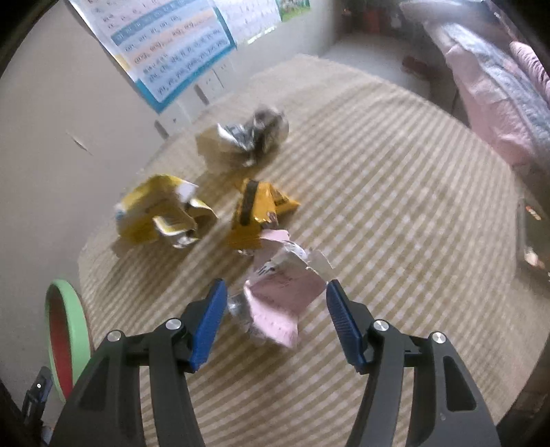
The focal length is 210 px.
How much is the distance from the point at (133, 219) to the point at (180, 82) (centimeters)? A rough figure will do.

It's about 52 centimeters.

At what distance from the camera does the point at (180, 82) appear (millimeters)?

It's roughly 452 millimeters from the lens.

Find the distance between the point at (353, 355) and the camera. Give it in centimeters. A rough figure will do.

I'd estimate 7 centimeters.

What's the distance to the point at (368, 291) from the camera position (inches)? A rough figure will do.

5 inches or so.

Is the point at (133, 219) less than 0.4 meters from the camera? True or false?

true

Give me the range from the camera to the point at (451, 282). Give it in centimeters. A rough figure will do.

11 centimeters or so.

